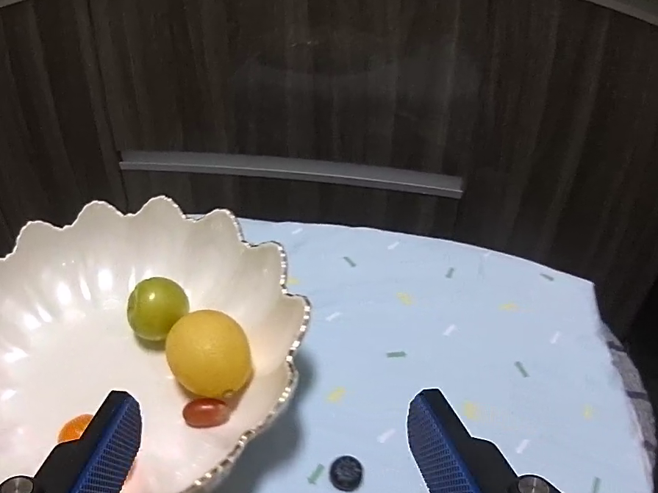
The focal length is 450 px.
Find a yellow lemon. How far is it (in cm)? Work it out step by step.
Position in the image: (209, 353)
Opposite edges: (200, 310), (216, 399)
Size in the image = sqrt((216 - 200)^2 + (399 - 310)^2) = 90 px
Actual size: about 5.8 cm
Distance = focal length * actual size / size in the image = 450 * 5.8 / 90 = 29.0 cm
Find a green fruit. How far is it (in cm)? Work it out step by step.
Position in the image: (157, 307)
Opposite edges: (135, 336), (174, 281)
Size in the image = sqrt((174 - 135)^2 + (336 - 281)^2) = 67 px
Actual size: about 4.9 cm
Distance = focal length * actual size / size in the image = 450 * 4.9 / 67 = 32.9 cm
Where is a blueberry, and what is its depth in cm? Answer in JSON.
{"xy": [346, 472], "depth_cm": 25.4}
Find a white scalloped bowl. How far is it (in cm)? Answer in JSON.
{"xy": [31, 357], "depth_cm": 32.8}
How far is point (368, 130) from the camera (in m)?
0.632
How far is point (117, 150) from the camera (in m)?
0.757
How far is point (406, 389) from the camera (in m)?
0.307
